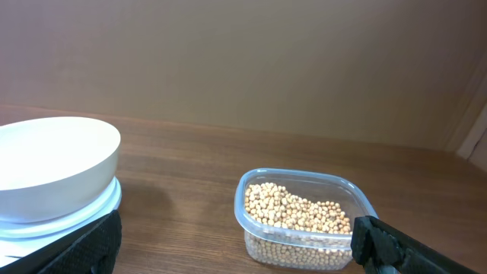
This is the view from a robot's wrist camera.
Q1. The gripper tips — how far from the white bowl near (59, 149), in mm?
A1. 369 millimeters

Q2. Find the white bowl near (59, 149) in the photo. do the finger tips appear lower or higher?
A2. lower

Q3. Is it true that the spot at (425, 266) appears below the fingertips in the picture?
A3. yes

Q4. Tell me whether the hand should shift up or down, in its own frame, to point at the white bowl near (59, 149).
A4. down

